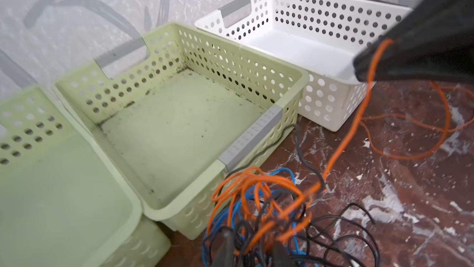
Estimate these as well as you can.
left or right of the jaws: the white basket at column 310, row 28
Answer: Right.
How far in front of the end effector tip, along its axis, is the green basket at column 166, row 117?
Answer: Roughly 255 millimeters.
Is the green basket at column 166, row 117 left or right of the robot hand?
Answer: Left.
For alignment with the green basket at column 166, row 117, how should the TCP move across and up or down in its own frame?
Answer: Left by 140 millimeters / down by 46 millimeters.
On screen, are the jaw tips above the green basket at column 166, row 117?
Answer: No.
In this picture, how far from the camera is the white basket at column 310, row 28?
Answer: Roughly 440 millimeters.
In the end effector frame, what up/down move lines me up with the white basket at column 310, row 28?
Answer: Up by 71 millimeters.
